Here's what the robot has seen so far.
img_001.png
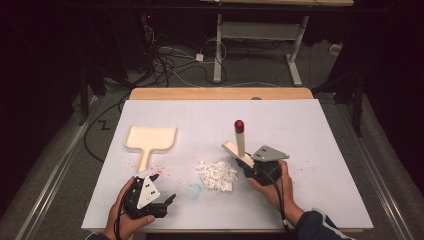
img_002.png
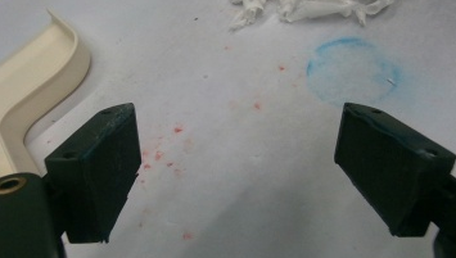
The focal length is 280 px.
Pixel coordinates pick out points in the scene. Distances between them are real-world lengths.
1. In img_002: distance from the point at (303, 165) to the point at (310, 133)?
Around 18 mm
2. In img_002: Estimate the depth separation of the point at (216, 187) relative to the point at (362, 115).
Around 42 mm
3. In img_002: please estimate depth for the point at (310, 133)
Around 136 mm
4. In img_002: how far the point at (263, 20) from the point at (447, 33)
Around 102 mm
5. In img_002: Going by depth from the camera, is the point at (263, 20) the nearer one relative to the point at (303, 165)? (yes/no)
No
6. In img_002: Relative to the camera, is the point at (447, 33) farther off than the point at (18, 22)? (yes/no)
No
